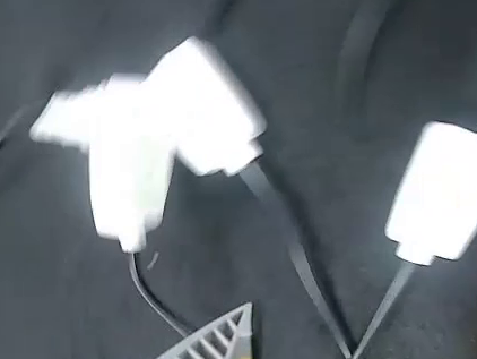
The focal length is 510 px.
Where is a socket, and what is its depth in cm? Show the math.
Location: (450, 191)
Opposite edges: (419, 262), (475, 132)
Span in pixels = sqrt((475 - 419)**2 + (262 - 132)**2) = 142 px
Physical span ~ 5.9 cm
Distance = focal length * physical span / span in pixels = 510 * 5.9 / 142 = 21.2 cm
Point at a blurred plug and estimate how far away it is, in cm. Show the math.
Location: (142, 143)
Opposite edges: (89, 178), (231, 73)
Span in pixels = sqrt((231 - 89)**2 + (178 - 73)**2) = 177 px
Physical span ~ 8.0 cm
Distance = focal length * physical span / span in pixels = 510 * 8.0 / 177 = 23.1 cm
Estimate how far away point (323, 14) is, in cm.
21.9
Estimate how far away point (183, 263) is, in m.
0.261
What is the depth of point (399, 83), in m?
0.217
